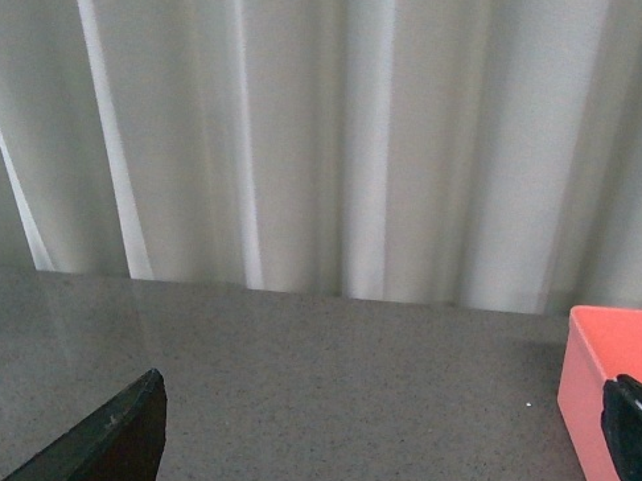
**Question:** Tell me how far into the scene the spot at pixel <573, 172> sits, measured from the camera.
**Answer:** 0.567 m.

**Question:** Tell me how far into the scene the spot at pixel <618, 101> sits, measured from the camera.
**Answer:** 0.558 m.

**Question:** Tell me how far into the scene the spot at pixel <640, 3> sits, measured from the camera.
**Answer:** 0.509 m.

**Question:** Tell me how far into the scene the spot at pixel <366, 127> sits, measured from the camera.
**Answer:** 0.592 m.

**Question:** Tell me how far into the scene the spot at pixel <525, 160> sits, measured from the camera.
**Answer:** 0.574 m.

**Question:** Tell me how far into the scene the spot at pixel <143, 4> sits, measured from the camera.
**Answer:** 0.577 m.

